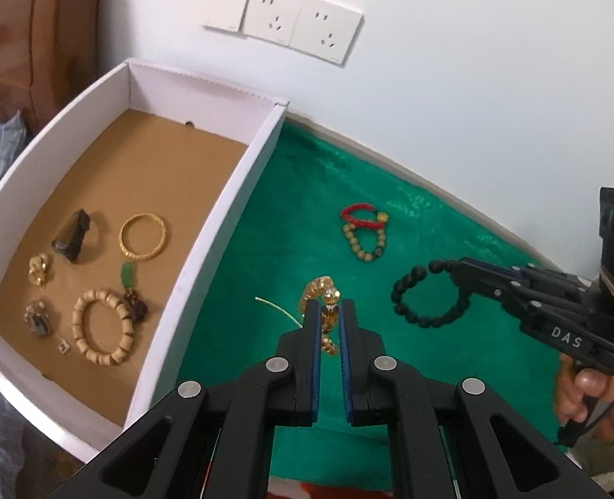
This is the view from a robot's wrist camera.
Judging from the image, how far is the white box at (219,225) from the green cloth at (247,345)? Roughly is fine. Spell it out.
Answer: Fourteen centimetres.
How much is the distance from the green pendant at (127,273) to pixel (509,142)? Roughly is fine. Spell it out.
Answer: Fifty-nine centimetres.
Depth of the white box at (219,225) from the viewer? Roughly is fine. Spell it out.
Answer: Twenty-six centimetres.
